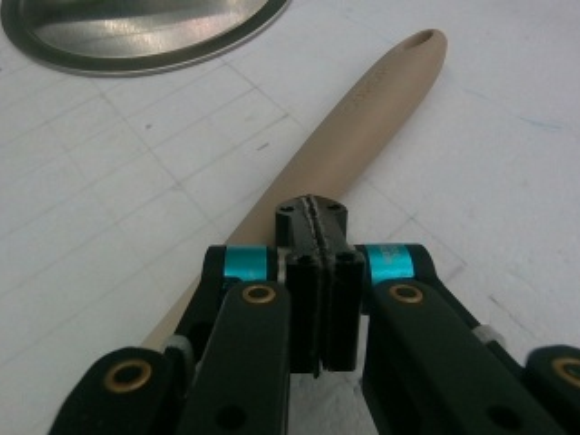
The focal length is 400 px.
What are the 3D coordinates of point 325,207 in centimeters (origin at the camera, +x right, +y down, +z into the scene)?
(0.8, -0.2, 8.8)

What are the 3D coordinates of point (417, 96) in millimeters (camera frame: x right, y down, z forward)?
(43, -41, 135)

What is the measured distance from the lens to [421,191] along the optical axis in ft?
0.424

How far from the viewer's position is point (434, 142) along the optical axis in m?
0.140

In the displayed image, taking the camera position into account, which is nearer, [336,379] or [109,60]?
[336,379]

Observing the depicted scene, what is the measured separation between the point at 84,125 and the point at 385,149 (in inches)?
4.40

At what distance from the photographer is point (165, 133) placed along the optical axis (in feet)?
0.467

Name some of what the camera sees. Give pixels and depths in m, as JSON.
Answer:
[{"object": "handle", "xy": [336, 154], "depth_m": 0.106}]

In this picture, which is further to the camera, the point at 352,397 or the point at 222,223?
the point at 222,223

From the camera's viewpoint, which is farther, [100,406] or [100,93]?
[100,93]

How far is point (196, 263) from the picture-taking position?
116 mm

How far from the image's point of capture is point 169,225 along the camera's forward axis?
122 millimetres

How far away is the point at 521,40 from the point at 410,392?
0.555 ft

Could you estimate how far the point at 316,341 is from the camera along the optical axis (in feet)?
0.247

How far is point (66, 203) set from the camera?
127mm

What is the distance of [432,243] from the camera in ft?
0.392

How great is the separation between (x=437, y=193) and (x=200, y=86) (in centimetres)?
9.8

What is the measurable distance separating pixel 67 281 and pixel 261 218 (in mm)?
63
